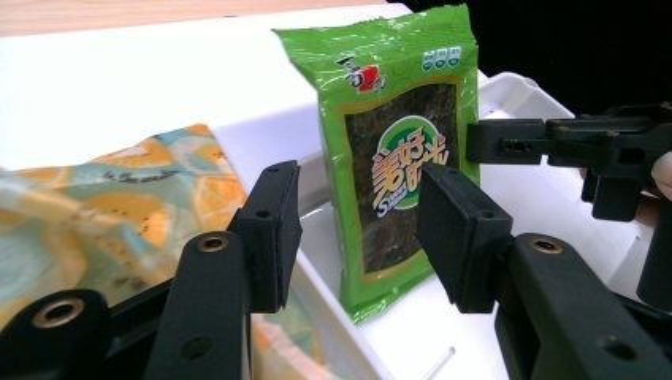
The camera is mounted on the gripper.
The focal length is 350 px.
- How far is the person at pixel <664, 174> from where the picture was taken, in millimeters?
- The depth is 146 millimeters.
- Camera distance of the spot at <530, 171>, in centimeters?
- I'd estimate 31.7 centimeters.
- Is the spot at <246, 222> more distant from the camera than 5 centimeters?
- yes
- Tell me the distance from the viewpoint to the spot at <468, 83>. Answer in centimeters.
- I'd estimate 19.3 centimeters.
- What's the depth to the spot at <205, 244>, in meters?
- It's 0.074 meters away.
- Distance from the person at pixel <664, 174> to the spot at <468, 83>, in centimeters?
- 9.7 centimeters
